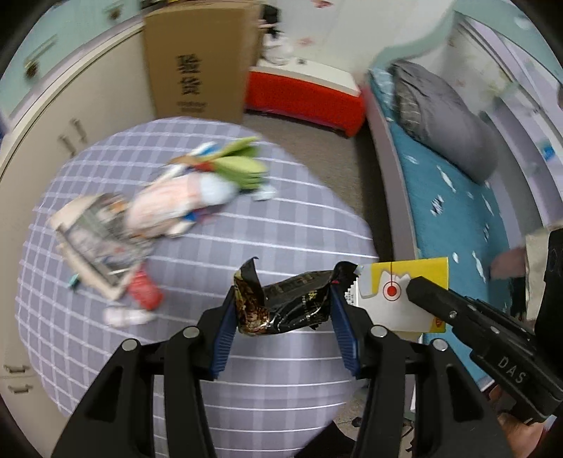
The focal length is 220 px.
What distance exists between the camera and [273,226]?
272 millimetres

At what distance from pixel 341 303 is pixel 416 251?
75.8cm

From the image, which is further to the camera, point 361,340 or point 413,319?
point 413,319

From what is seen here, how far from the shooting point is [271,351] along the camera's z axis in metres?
0.216

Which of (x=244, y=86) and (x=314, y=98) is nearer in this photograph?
(x=244, y=86)

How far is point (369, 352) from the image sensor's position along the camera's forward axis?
67 millimetres

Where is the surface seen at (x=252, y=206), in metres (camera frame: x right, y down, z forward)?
(-0.040, -0.037, 0.276)

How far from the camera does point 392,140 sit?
91.8cm

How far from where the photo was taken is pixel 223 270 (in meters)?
0.239

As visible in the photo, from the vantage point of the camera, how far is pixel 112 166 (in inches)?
9.87

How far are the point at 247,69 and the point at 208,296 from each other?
3.579 feet

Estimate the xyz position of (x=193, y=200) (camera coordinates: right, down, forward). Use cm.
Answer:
(-9.5, -3.7, 21.1)

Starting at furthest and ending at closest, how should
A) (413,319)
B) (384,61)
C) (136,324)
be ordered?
1. (384,61)
2. (136,324)
3. (413,319)

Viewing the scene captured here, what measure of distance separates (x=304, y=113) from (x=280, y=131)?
194mm

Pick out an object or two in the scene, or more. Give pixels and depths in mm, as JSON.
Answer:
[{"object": "crumpled black wrapper", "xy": [289, 307], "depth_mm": 105}]

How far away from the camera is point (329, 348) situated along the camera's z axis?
0.228m

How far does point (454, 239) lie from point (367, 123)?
119.5cm

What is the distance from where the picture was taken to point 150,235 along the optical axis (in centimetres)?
20.3
